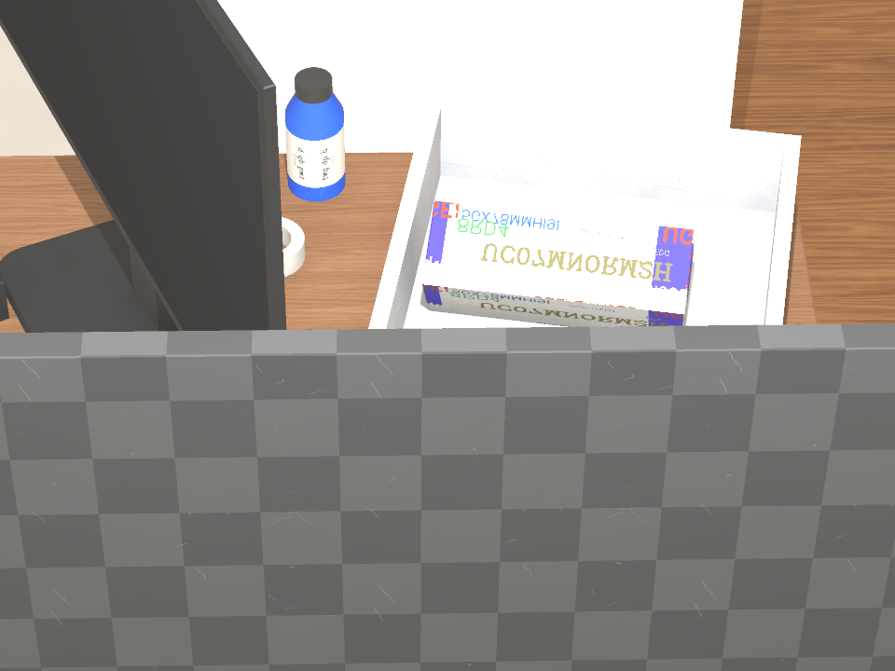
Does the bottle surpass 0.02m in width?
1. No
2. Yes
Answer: 2
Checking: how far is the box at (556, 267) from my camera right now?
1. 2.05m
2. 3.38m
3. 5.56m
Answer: 1
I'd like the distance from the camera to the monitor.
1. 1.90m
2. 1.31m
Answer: 1
